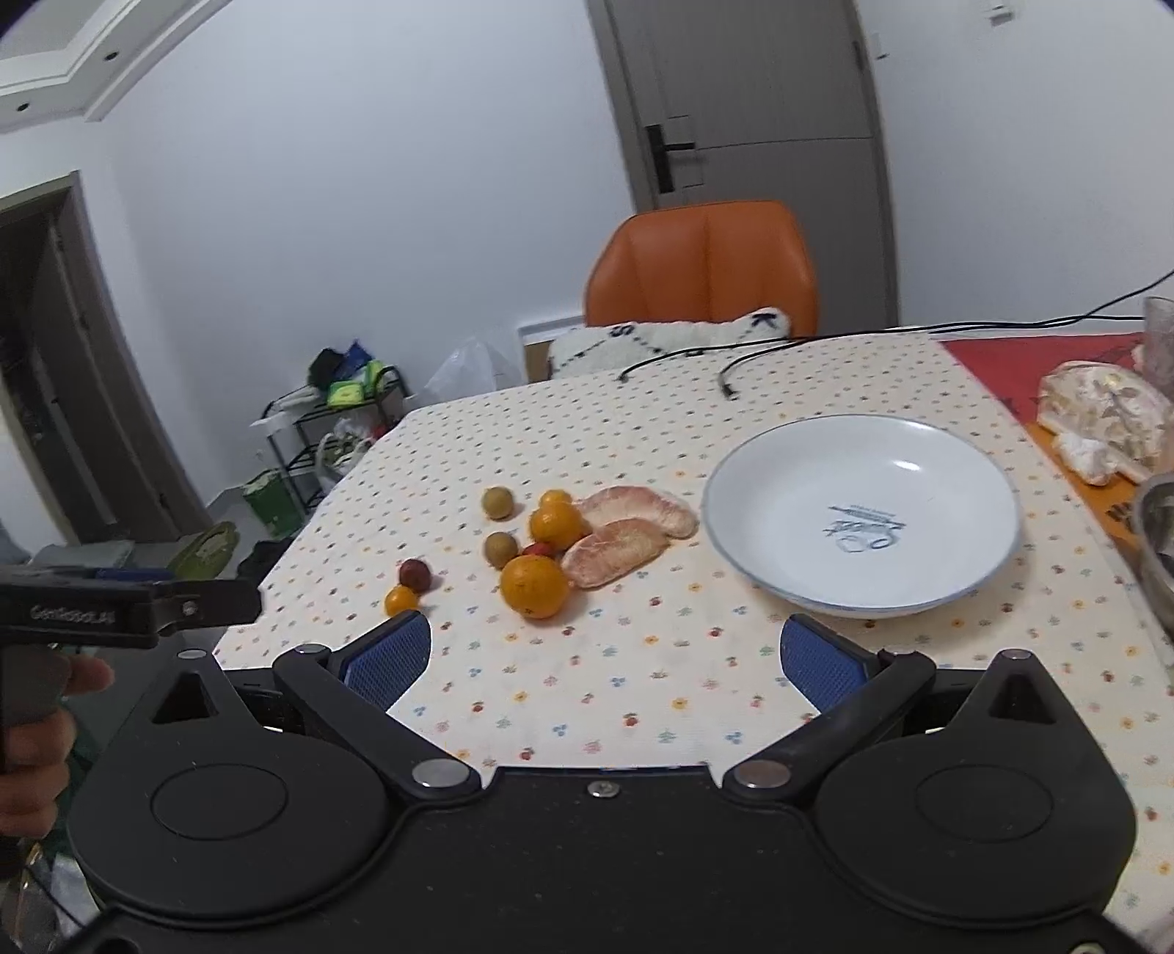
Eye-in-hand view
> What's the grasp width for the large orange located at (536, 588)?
4.2 cm.
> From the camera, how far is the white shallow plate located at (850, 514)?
34.8 cm.
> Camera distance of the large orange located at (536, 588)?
32.5 cm.
